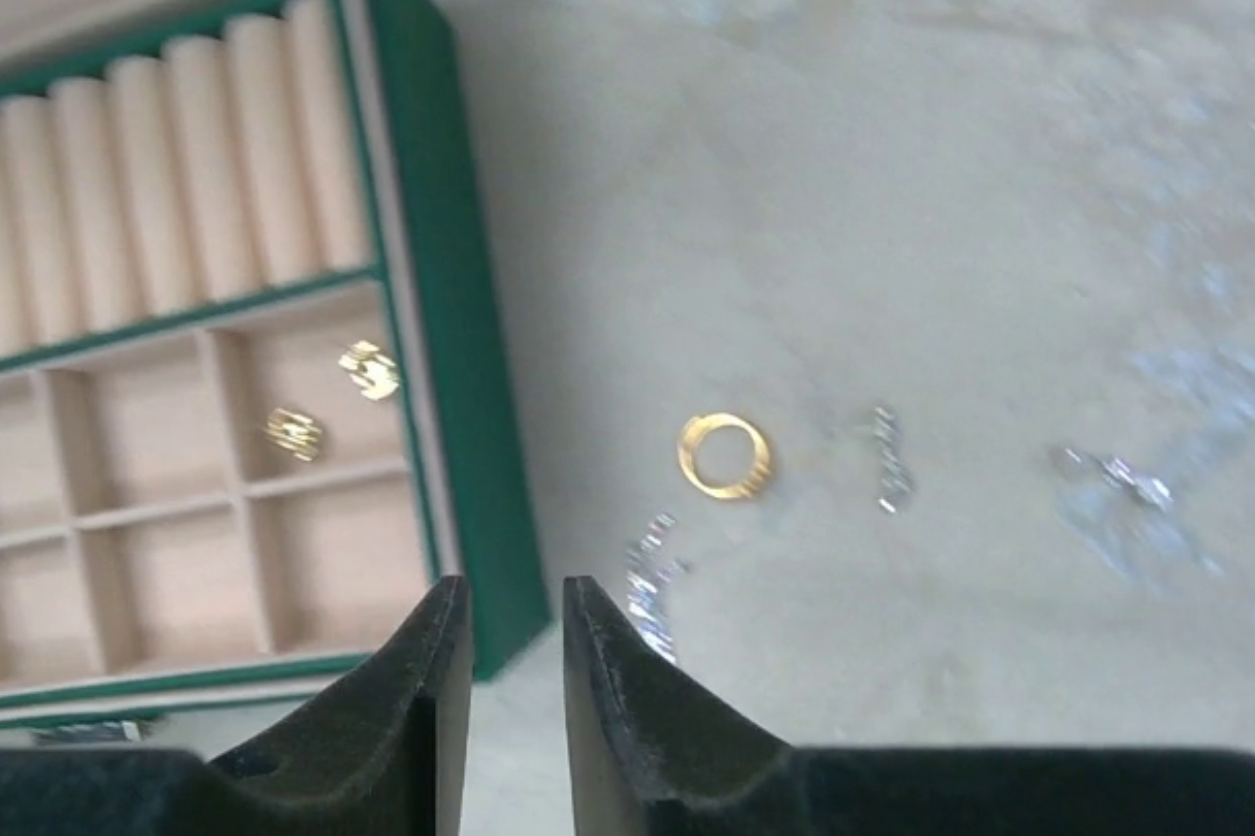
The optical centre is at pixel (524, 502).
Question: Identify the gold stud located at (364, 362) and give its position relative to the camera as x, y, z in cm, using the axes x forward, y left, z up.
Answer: (21.4, 3.8, 3.3)

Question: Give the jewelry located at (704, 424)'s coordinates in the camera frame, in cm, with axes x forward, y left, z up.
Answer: (23.8, -4.8, 2.1)

